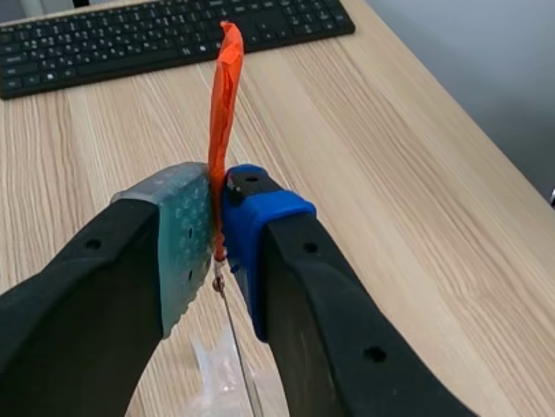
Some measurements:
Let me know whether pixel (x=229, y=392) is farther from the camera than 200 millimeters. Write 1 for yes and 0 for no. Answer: 1
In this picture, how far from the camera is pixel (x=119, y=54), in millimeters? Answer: 599 millimeters, roughly.
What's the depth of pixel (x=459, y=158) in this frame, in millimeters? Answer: I'd estimate 545 millimeters.
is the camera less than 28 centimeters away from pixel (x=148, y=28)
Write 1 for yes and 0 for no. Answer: 0
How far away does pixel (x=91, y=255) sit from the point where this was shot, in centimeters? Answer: 8.5 centimeters, roughly.
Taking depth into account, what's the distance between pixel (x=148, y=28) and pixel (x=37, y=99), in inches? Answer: 6.1 inches
